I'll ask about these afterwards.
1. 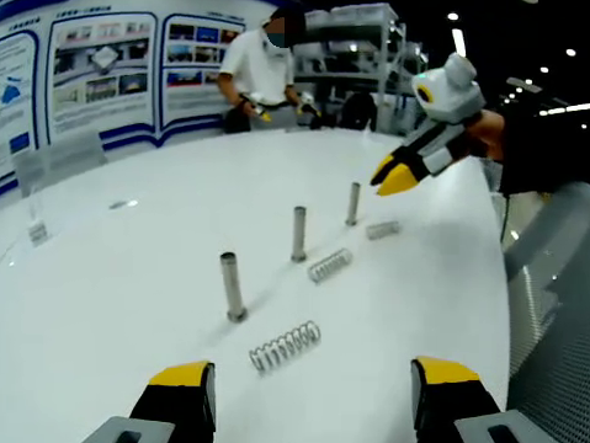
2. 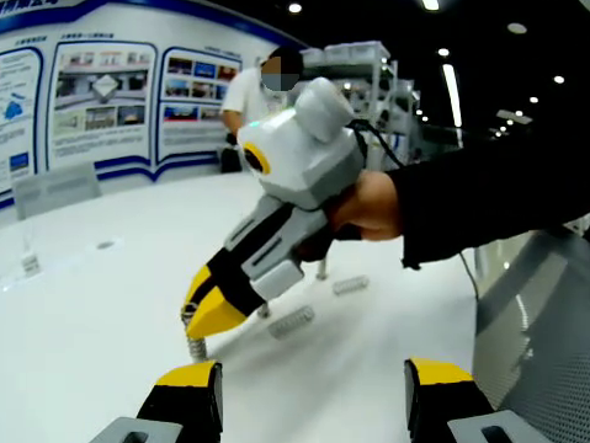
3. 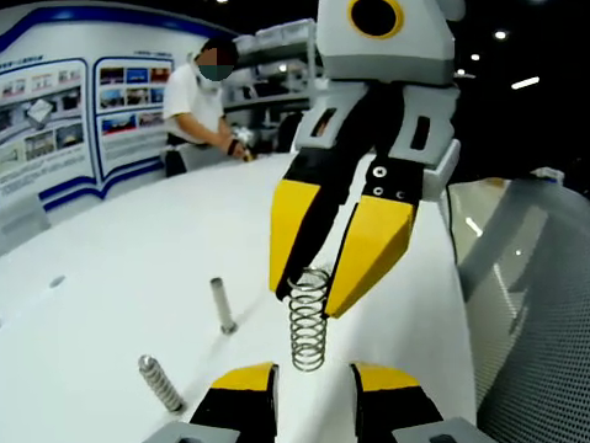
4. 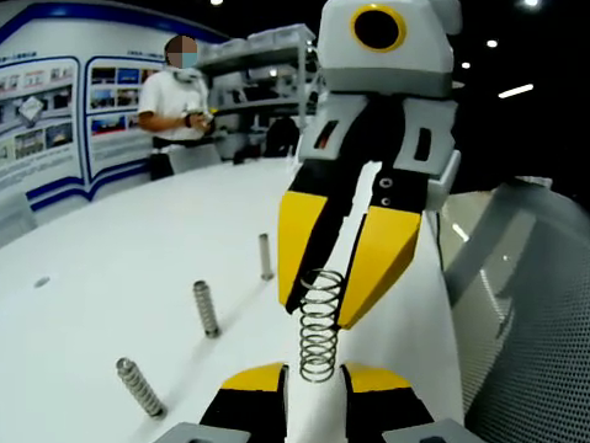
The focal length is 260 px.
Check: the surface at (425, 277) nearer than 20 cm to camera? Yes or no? no
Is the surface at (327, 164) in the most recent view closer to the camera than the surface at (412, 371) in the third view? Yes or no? yes
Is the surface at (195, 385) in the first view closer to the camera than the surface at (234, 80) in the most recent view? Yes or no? yes
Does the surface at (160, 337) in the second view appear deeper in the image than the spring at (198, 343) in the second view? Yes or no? yes
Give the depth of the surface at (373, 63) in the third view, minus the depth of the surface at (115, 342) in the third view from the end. -8.4 cm
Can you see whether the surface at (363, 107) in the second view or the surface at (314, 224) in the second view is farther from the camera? the surface at (363, 107) in the second view
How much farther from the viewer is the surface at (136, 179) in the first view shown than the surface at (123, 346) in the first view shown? about 41.8 cm
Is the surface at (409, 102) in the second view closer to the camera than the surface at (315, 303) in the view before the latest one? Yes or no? no
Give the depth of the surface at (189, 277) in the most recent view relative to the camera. about 32.9 cm
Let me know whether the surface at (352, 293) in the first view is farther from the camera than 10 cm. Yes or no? yes
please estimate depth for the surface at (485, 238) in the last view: about 26.4 cm
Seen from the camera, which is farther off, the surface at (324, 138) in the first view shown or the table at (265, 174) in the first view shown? the surface at (324, 138) in the first view shown
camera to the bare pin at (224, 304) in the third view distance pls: about 22.2 cm
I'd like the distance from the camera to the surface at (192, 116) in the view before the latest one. about 131.7 cm
